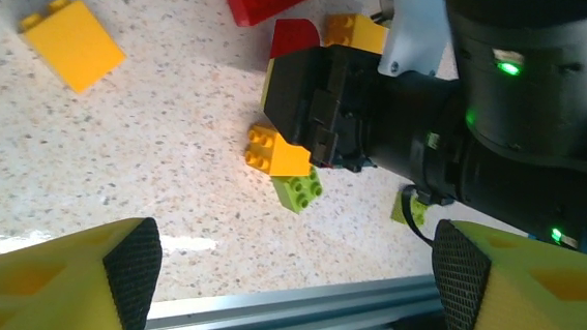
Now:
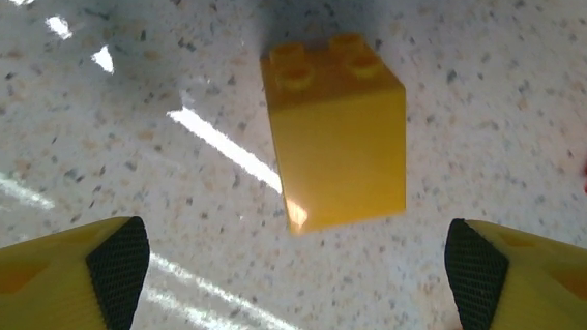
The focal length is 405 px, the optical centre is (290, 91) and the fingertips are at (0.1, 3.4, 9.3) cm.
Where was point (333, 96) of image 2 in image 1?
[48, 15]
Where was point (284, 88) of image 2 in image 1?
[25, 26]
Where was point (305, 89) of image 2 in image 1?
[34, 21]
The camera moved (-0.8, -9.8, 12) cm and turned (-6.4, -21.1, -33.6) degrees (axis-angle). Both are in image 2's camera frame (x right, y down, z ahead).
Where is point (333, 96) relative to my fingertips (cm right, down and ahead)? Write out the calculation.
Match in image 1: (48, 15)
Lens distortion: small
With the camera's turn undone = (48, 15) rotated by (6.4, 21.1, 33.6) degrees = (293, -93)
Disparity in y = -93 - 96 = -189 px
Pixels from centre = -93 - 91 = -184 px
Depth = (focal length · move down - pixels from centre · move ahead) / disparity = (405 · (-9.8) - (-184) · 12) / (-189) = (-3969 - (-2208)) / (-189) = -1761 / (-189) = 9.3 cm
Right of the camera = (x - centre x) · depth / focal length = (333 - 290) · 9.3 / 405 = 1.0 cm
Down from the camera = (y - centre y) · depth / focal length = (96 - 91) · 9.3 / 405 = 0.1 cm
From the fingertips = (right, down, depth) - fingertips = (1.0, 0.1, 9.3) - (0.1, 3.4, 9.3) = (0.9, -3.3, 0.0) cm
Would the fingertips close on that exact spot? no
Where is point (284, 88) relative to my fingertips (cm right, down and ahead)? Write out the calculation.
Match in image 1: (25, 26)
Lens distortion: small
With the camera's turn undone = (25, 26) rotated by (6.4, 21.1, 33.6) degrees = (271, -93)
Disparity in y = -93 - 88 = -181 px
Pixels from centre = -93 - 91 = -184 px
Depth = (focal length · move down - pixels from centre · move ahead) / disparity = (405 · (-9.8) - (-184) · 12) / (-181) = (-3969 - (-2208)) / (-181) = -1761 / (-181) = 9.7 cm
Right of the camera = (x - centre x) · depth / focal length = (284 - 290) · 9.7 / 405 = -0.1 cm
Down from the camera = (y - centre y) · depth / focal length = (88 - 91) · 9.7 / 405 = -0.1 cm
From the fingertips = (right, down, depth) - fingertips = (-0.1, -0.1, 9.7) - (0.1, 3.4, 9.3) = (-0.2, -3.5, 0.4) cm
Would the fingertips close on that exact spot? no
